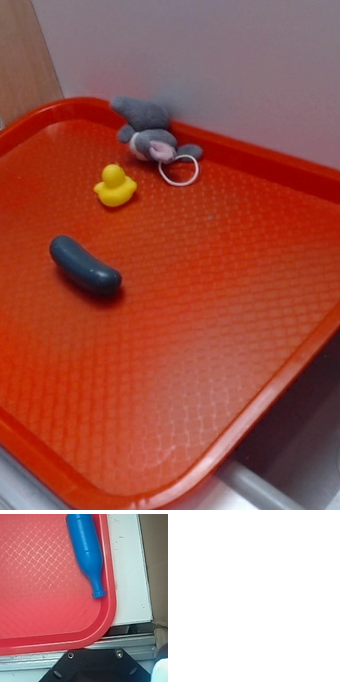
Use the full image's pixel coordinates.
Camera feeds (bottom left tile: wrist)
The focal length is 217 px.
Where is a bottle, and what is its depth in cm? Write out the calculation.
Location: (87, 549)
Endpoints: (76, 557), (101, 550)
Apparent size = sqrt((101 - 76)^2 + (557 - 550)^2) = 26 px
True size: about 3.2 cm
Depth = focal length * true size / apparent size = 217 * 3.2 / 26 = 26.7 cm
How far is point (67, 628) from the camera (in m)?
0.280
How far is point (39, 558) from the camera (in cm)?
28.8
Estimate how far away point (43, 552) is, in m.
0.289
